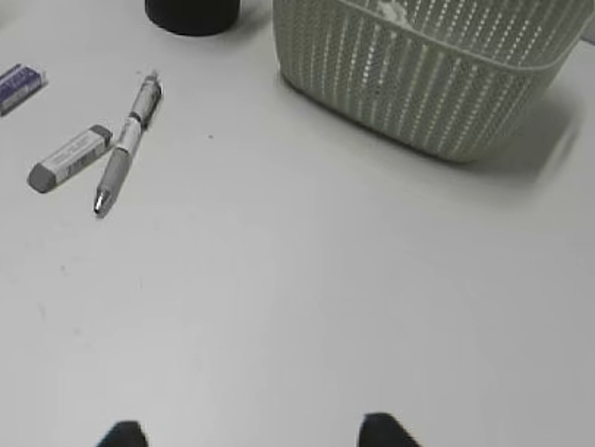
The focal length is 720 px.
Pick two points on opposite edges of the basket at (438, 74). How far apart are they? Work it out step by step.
Physical span ≈ 18.8 cm
Edge pixels: (285, 81), (553, 81)
Span in the image = 553 - 285 = 268 px
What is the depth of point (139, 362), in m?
0.386
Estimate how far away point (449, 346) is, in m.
0.411
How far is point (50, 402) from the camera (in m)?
0.367
